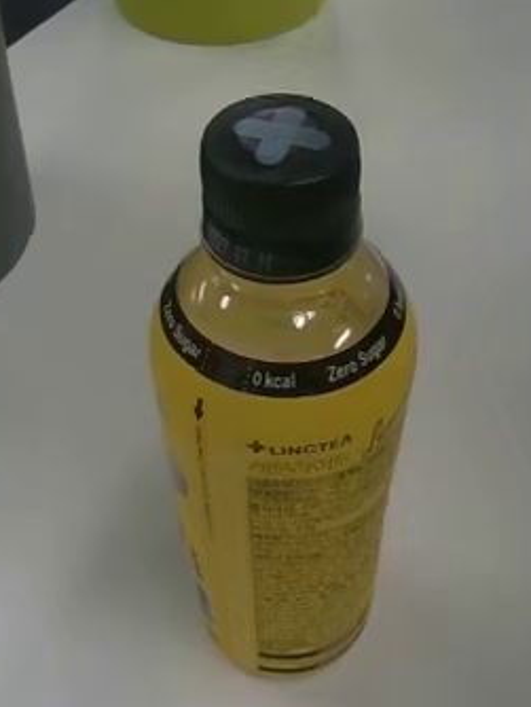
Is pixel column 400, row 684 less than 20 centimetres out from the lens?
No
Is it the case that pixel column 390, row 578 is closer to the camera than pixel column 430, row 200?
Yes
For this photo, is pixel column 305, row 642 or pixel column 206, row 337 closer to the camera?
Pixel column 206, row 337
